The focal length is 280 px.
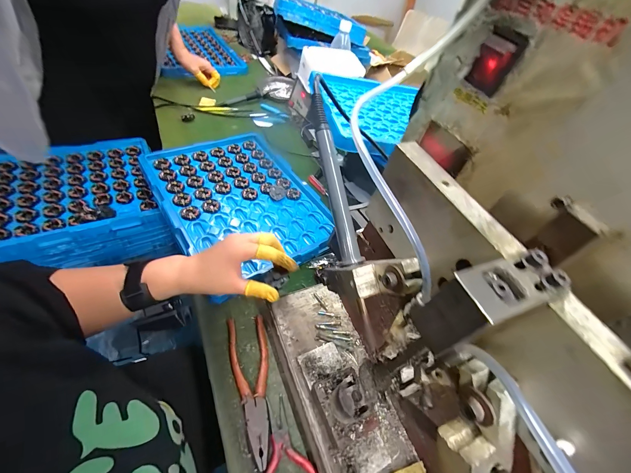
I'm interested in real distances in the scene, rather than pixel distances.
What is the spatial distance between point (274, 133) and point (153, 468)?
0.700 metres

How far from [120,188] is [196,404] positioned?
1.553ft

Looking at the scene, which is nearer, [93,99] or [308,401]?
[308,401]

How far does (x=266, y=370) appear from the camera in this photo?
35.7cm

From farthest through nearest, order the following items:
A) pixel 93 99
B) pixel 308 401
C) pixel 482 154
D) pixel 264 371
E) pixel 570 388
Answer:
1. pixel 93 99
2. pixel 264 371
3. pixel 308 401
4. pixel 482 154
5. pixel 570 388

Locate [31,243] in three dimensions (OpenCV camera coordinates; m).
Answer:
(-0.497, 0.012, 0.482)

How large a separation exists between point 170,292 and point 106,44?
2.559 ft

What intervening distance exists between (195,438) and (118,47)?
0.950m

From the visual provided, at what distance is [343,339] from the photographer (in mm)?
355

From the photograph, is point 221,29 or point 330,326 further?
point 221,29

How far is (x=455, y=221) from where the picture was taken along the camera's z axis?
0.454ft

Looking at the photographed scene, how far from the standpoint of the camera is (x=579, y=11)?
13.0 centimetres

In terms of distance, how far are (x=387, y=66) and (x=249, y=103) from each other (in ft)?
1.804

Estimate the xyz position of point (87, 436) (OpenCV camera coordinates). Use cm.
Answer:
(-17.6, 15.5, 21.3)

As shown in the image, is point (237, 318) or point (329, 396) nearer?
point (329, 396)

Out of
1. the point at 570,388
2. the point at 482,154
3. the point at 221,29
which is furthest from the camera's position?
the point at 221,29

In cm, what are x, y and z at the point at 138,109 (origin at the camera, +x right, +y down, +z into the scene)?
(-61.0, -43.9, 95.0)

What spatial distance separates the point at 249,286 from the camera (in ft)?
1.120

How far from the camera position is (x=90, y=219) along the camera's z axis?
0.524 metres

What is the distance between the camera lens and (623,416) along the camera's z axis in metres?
0.097

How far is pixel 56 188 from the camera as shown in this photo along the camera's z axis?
570mm

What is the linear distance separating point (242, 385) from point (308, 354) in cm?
9.1

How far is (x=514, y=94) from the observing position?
0.532ft
